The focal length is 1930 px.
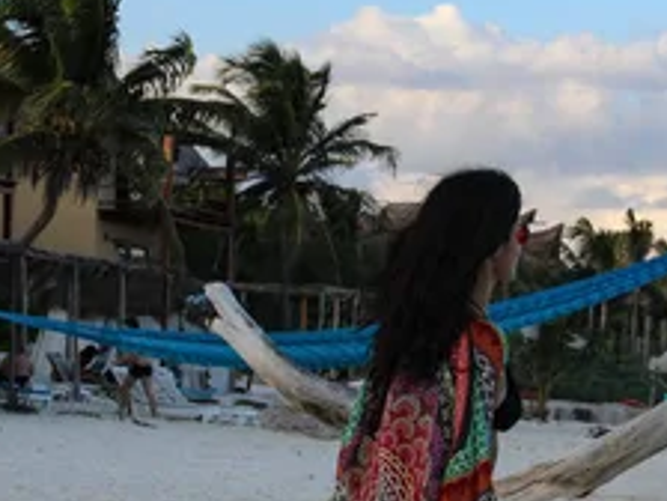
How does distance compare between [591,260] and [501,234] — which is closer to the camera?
[501,234]

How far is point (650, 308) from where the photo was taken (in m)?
45.5

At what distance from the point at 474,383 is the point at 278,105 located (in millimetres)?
29065

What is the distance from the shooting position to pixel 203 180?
111ft

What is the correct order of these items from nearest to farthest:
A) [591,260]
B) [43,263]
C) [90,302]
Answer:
[43,263] < [90,302] < [591,260]

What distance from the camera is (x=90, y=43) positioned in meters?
24.6

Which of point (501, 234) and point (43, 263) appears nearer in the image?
point (501, 234)

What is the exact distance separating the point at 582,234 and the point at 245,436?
80.7 ft

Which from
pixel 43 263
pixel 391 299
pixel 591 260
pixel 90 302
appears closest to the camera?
pixel 391 299

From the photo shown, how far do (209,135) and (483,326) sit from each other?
2487 cm

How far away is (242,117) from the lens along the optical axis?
30.1 m

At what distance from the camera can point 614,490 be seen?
16010 mm

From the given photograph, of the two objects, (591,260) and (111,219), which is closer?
(111,219)

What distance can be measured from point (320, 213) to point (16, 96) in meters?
9.05

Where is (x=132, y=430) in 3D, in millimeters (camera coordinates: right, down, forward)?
(-1884, 1700, 18493)

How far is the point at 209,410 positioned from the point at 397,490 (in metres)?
19.7

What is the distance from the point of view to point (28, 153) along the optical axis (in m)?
24.7

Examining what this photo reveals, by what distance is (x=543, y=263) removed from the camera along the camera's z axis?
1391 inches

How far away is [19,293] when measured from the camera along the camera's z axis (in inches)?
814

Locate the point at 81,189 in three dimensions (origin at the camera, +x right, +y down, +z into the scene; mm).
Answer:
(-3253, -794, 25542)

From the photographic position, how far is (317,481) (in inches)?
551

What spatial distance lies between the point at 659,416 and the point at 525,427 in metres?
22.5

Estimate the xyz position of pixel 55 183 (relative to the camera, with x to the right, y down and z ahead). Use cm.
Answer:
(-347, -84, 2462)
